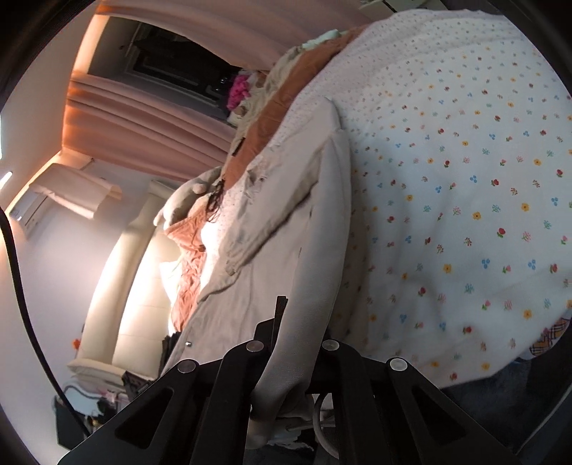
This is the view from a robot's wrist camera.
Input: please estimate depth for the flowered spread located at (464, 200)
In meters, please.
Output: 0.136 meters
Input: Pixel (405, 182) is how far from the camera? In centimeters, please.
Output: 19.8 centimeters
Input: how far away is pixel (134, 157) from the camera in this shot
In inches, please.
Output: 62.7 inches
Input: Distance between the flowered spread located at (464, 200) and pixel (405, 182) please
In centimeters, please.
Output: 7.2 centimeters
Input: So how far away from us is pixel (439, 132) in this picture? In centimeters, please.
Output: 16.9 centimeters
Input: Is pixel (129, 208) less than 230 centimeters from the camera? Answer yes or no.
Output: yes
